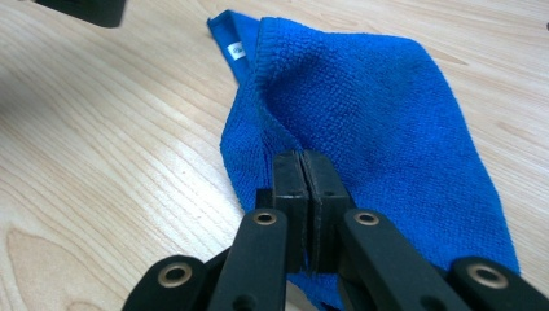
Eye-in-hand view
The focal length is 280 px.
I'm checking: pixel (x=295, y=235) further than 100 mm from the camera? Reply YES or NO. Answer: NO
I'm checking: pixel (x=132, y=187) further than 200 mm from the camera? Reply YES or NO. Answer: NO
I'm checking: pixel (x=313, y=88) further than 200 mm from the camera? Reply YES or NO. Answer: NO
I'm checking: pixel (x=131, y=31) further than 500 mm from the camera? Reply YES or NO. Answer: NO
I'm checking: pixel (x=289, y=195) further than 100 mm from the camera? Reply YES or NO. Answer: NO
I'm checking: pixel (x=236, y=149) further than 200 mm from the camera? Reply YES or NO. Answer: NO
